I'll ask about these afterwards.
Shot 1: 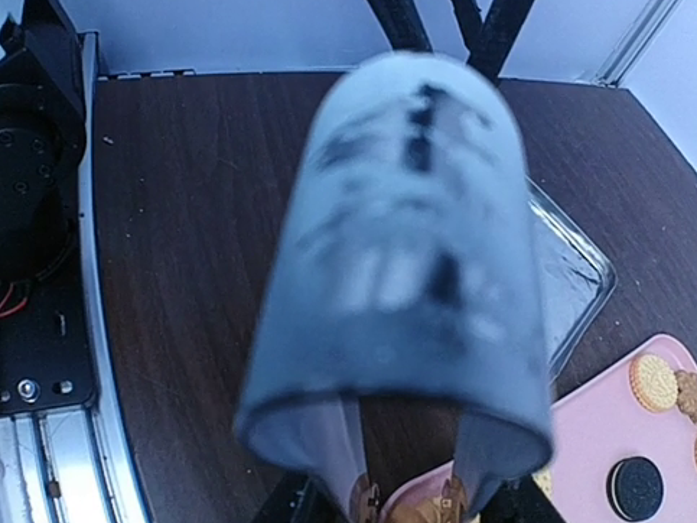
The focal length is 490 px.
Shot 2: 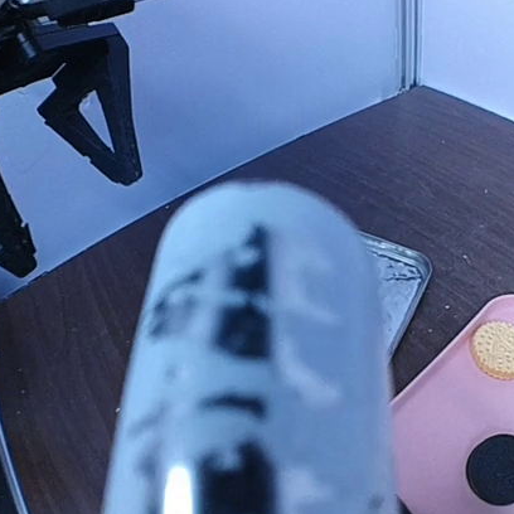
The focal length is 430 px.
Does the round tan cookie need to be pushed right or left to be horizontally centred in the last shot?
Left
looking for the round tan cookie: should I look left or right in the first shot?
Right
